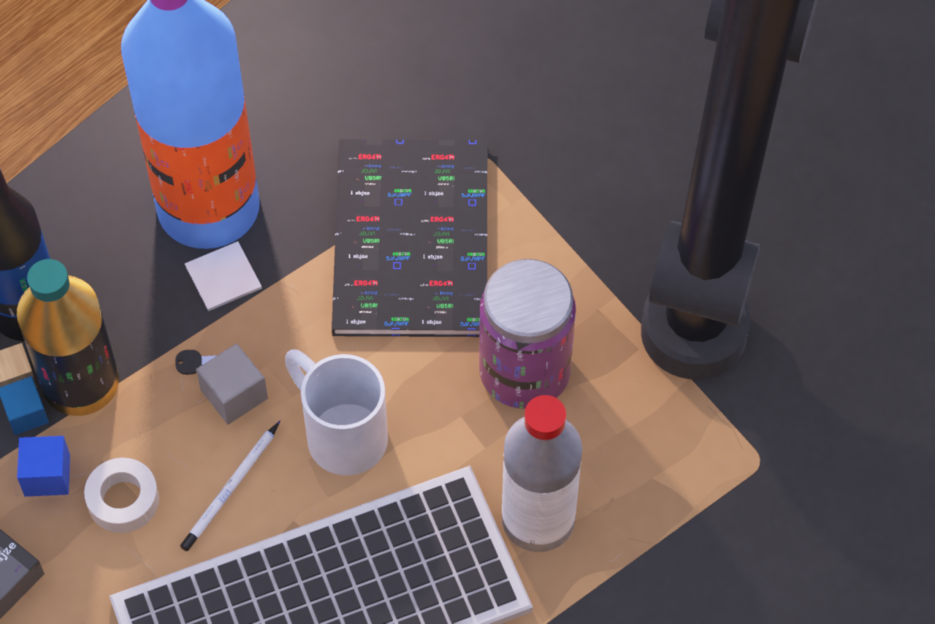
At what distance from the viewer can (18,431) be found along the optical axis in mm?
1852

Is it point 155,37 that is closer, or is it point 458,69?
point 155,37

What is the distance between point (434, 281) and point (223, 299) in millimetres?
177

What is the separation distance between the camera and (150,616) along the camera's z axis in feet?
5.78

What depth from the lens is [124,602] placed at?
1770 mm

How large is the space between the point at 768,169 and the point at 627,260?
15.4 centimetres

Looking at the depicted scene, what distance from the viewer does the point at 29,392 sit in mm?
1844

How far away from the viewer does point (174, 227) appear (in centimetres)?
192.6

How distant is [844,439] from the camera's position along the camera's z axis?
1.85 meters

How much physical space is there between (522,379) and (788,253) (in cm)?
27.9

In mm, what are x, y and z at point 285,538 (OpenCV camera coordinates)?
(-142, 177, 1797)

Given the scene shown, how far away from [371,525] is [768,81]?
47.5cm

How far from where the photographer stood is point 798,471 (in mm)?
1841

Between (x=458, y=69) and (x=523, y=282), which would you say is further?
(x=458, y=69)

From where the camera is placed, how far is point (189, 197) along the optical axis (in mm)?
1872

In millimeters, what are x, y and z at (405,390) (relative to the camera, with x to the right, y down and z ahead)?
(-50, 64, 1876)
